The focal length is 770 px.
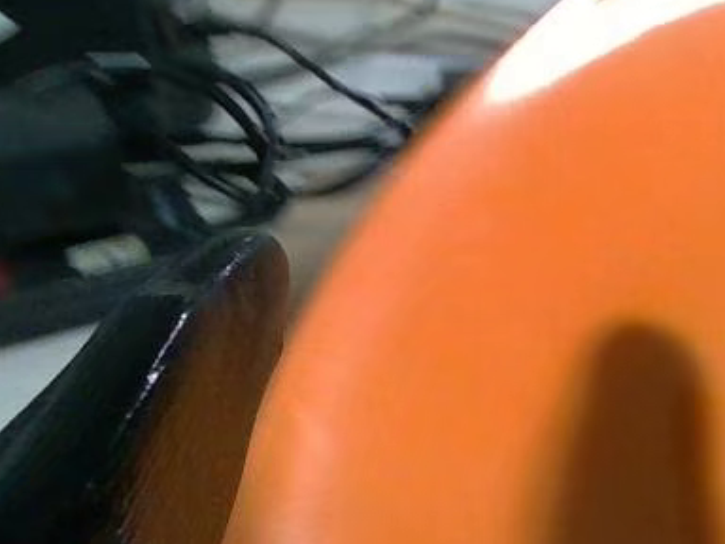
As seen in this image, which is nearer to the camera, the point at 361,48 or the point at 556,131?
the point at 556,131

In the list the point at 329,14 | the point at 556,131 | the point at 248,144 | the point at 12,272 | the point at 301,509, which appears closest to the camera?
the point at 301,509

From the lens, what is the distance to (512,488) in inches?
3.91

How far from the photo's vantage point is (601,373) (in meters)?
0.106

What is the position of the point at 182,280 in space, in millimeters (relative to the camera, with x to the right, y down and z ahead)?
(-19, 1, 86)

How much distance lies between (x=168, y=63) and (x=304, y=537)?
36.5 centimetres

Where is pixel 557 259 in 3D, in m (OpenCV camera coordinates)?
(0.028, -0.002, 0.109)

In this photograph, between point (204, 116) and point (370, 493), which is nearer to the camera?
point (370, 493)

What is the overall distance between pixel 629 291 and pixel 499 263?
2.0cm

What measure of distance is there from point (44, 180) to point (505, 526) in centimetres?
22.1

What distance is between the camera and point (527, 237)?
0.109 meters

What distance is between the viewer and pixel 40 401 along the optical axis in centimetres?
7.5

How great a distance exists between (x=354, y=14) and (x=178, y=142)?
15.6 cm

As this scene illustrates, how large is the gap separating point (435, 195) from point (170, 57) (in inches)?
13.61

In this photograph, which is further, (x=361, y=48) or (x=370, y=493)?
(x=361, y=48)

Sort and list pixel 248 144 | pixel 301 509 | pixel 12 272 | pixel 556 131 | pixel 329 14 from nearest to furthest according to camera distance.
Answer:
pixel 301 509 < pixel 556 131 < pixel 12 272 < pixel 248 144 < pixel 329 14

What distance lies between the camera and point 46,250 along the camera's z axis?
0.289 meters

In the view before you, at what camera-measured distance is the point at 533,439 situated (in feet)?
0.334

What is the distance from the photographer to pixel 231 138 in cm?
39.9

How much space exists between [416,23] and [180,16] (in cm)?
14.3

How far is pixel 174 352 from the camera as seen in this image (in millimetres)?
73

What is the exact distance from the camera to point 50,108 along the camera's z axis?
28.7cm

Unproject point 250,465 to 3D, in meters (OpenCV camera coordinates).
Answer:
(-0.013, 0.023, 0.096)
